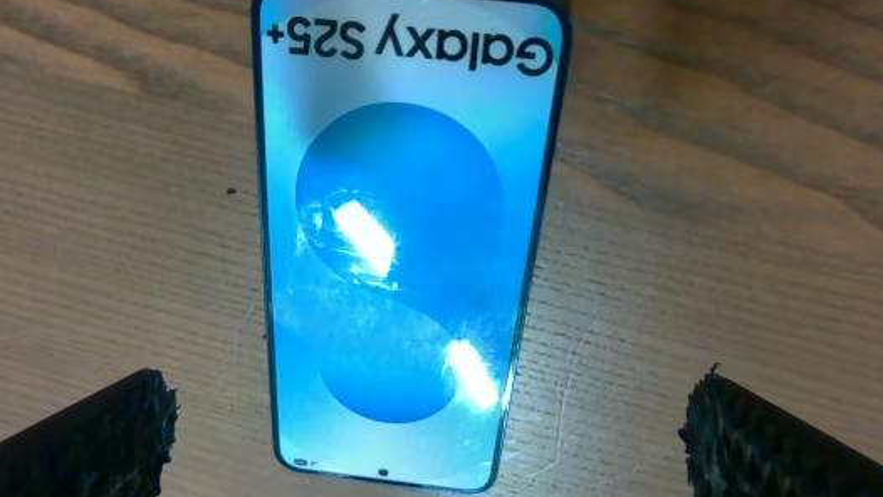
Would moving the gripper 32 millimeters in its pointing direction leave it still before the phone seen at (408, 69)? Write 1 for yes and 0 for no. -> 1
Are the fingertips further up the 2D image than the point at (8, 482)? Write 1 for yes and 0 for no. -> 1
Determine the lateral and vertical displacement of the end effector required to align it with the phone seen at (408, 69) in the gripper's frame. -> left: 5 millimeters, up: 45 millimeters
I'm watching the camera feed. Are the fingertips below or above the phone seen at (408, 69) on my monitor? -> below
